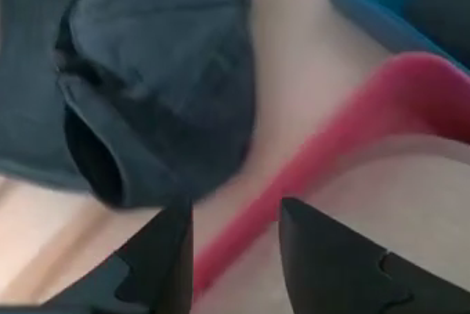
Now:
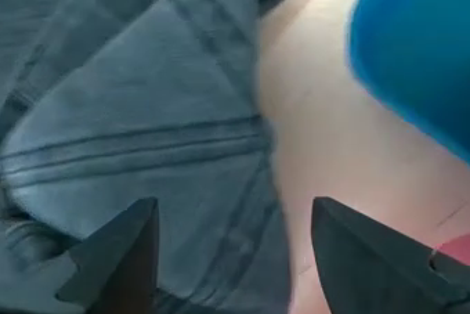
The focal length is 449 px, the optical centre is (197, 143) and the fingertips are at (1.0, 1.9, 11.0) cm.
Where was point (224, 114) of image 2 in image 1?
out of view
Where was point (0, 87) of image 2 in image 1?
out of view
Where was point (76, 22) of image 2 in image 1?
out of view
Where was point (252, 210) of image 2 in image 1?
[232, 43]
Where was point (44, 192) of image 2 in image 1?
[99, 30]
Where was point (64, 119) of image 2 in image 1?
out of view
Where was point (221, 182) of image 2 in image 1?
[214, 22]
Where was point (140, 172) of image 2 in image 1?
[163, 11]
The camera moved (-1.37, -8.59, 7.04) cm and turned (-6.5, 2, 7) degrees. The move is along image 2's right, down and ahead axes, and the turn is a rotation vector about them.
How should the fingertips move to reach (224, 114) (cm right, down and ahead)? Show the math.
Match in image 1: out of view, so can't triangulate
Depth ≈ 14.1 cm
Right of the camera = (x - centre x) · depth / focal length = (224 - 197) · 14.1 / 449 = 0.8 cm
Down from the camera = (y - centre y) · depth / focal length = (114 - 143) · 14.1 / 449 = -0.9 cm
From the fingertips = (right, down, depth) - fingertips = (0.8, -0.9, 14.1) - (1.0, 1.9, 11.0) = (-0.2, -2.8, 3.1) cm
Would closing now pinch that exact spot? no
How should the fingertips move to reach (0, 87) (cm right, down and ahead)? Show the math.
Match in image 1: out of view, so can't triangulate
Depth ≈ 19.8 cm
Right of the camera = (x - centre x) · depth / focal length = (0 - 197) · 19.8 / 449 = -8.7 cm
Down from the camera = (y - centre y) · depth / focal length = (87 - 143) · 19.8 / 449 = -2.5 cm
From the fingertips = (right, down, depth) - fingertips = (-8.7, -2.5, 19.8) - (1.0, 1.9, 11.0) = (-9.7, -4.4, 8.8) cm
Would closing now pinch that exact spot? no
